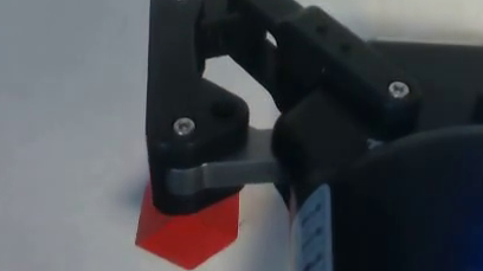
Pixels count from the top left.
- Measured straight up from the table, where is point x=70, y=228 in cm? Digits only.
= 0.0
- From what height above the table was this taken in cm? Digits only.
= 35.3
